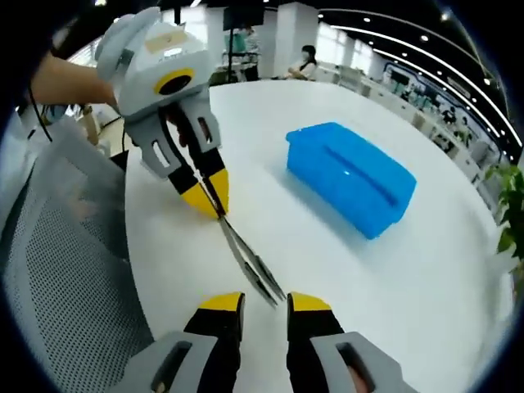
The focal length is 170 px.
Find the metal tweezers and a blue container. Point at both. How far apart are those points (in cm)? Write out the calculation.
Metal tweezers: at (235, 241), depth ≈ 17.1 cm
Blue container: at (368, 201), depth ≈ 15.2 cm
Gap in the image plane ≈ 14.1 cm
Depth gap = 17.1 − 15.2 = 1.9 cm
Straight-line distance = √(gap in the image plane² + depth gap²) = √(14.1² + 1.9²) = 14.2 cm
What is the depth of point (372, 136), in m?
0.359
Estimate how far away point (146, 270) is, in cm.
14.2
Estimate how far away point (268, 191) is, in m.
0.215
